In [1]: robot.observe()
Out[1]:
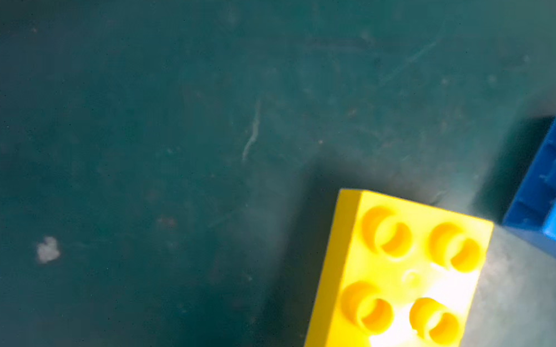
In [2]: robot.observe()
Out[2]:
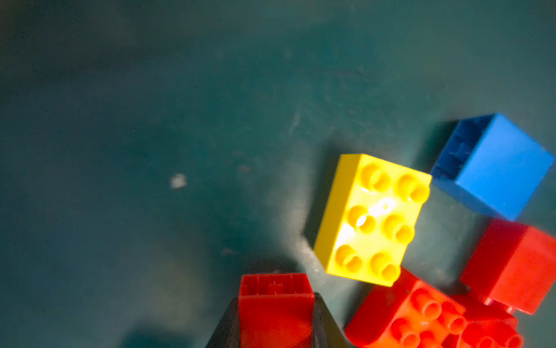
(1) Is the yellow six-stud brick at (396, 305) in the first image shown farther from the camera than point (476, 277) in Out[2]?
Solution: no
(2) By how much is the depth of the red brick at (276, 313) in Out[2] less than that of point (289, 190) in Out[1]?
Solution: 23 mm
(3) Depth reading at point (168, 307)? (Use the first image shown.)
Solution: 97 mm
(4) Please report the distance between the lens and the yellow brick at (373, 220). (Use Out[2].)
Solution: 81 mm
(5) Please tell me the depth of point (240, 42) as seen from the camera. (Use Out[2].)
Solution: 81 mm
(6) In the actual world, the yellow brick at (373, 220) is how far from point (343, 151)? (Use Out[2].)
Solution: 32 mm
